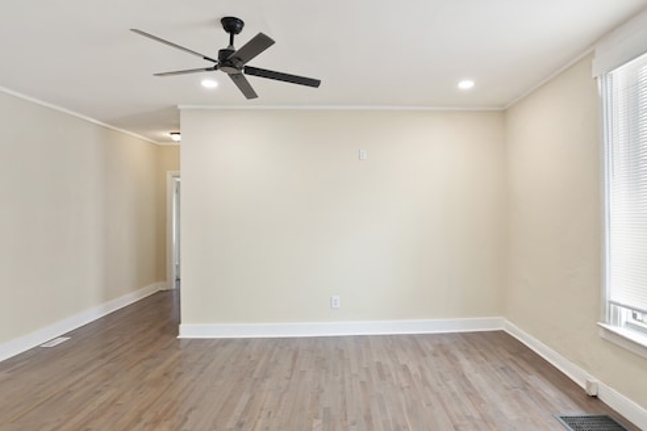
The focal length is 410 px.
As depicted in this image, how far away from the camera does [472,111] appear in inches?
185

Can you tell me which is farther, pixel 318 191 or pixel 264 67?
pixel 318 191

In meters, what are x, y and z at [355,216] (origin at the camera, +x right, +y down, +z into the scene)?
(0.38, 0.01, 4.70)

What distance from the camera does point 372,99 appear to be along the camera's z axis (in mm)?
4415

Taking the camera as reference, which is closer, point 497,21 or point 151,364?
point 497,21

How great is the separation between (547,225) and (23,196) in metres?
5.18

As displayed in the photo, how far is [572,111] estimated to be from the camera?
3.28 meters

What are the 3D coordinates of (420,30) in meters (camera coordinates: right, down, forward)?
(0.65, -1.23, 2.76)

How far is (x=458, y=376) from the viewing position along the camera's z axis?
335 centimetres

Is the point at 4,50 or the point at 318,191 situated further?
the point at 318,191

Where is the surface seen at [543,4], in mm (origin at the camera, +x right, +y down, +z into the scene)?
(1300, -1240, 2394)

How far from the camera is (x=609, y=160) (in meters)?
2.82

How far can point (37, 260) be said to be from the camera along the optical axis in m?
4.58

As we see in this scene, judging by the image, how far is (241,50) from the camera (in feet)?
8.01

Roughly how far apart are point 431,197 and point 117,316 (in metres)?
4.43

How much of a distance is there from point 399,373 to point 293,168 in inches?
97.5

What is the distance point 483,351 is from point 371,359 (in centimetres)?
114

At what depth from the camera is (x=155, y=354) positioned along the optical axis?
4139mm

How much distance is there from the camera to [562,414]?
8.70 ft

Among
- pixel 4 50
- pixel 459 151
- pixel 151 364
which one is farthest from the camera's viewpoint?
pixel 459 151

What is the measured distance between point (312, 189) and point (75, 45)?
2477 mm

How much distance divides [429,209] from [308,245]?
145 centimetres

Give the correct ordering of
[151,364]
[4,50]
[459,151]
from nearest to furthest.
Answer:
[4,50], [151,364], [459,151]
